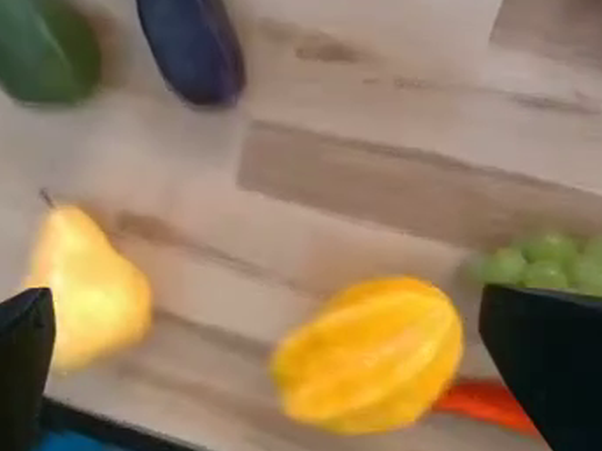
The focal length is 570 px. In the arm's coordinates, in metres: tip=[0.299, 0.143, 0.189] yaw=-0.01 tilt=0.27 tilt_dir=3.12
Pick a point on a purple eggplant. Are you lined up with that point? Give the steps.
Purple eggplant: pixel (181, 9)
Going straight down, the gripper lands at: (346, 117)
Gap right in the picture ≈ -0.075 m
Gap up in the picture ≈ 0.051 m
Picture right, in the arm's axes = (cos(yaw), sin(yaw)) = (cos(-0.01), sin(-0.01)) = (1.000, -0.010)
Picture up, in the arm's axes = (-sin(yaw), cos(yaw)) = (0.010, 1.000)
Move = gap right × picture right + gap up × picture up = -0.075 × (1.000, -0.010) + 0.051 × (0.010, 1.000) = (-0.074, 0.052) m
Target = tip + move = (0.299, 0.143) + (-0.074, 0.052) = (0.225, 0.195) m
Distance to move = √((-0.074)² + 0.052²) = 0.090 m
Lined up (within 0.02 m)? 0.090 ≥ 0.02, so no
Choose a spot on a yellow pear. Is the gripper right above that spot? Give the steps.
Yellow pear: pixel (99, 286)
Going straight down, the gripper lands at: (346, 117)
Gap right in the picture ≈ -0.115 m
Gap up in the picture ≈ -0.085 m
Picture right, in the arm's axes = (cos(yaw), sin(yaw)) = (cos(-0.01), sin(-0.01)) = (1.000, -0.010)
Picture up, in the arm's axes = (-sin(yaw), cos(yaw)) = (0.010, 1.000)
Move = gap right × picture right + gap up × picture up = -0.115 × (1.000, -0.010) + (-0.085) × (0.010, 1.000) = (-0.116, -0.084) m
Target = tip + move = (0.299, 0.143) + (-0.116, -0.084) = (0.183, 0.059) m
Distance to move = √((-0.116)² + (-0.084)²) = 0.143 m
Lined up (within 0.02 m)? 0.143 ≥ 0.02, so no
